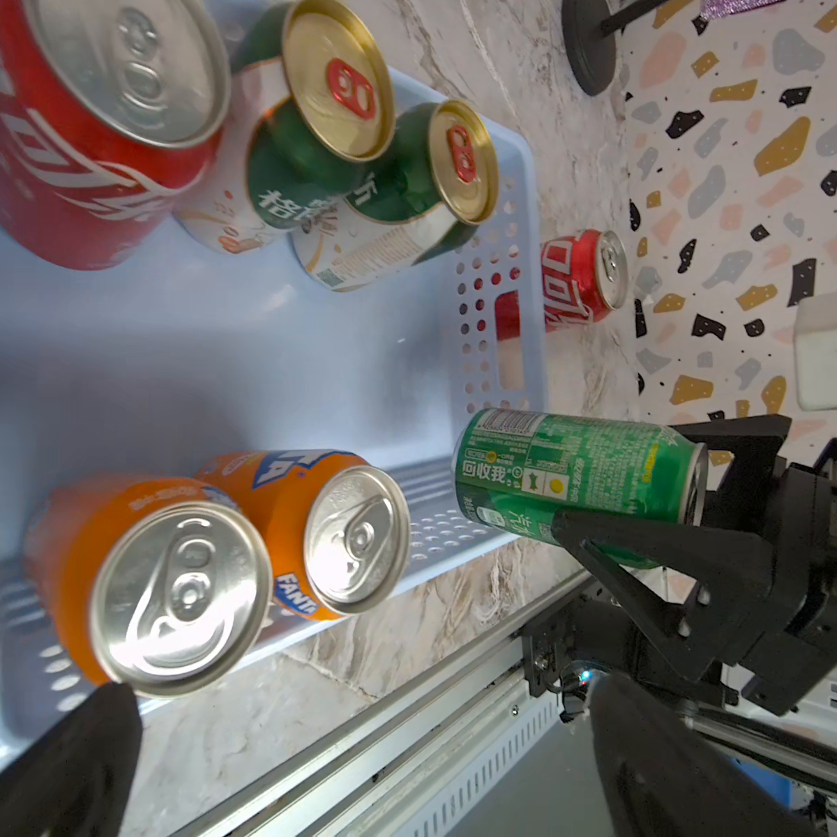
Q: In the photo, does the bright green Sprite can appear to the left of the hand? (yes/no)
A: no
